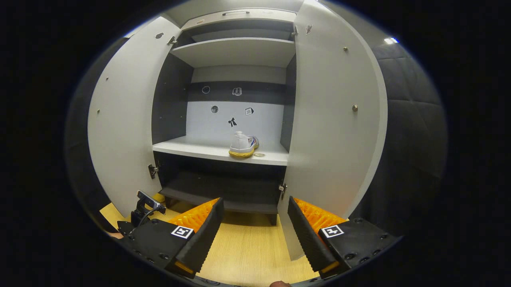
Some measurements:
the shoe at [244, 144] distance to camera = 32.5 cm
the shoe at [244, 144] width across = 6.5 cm
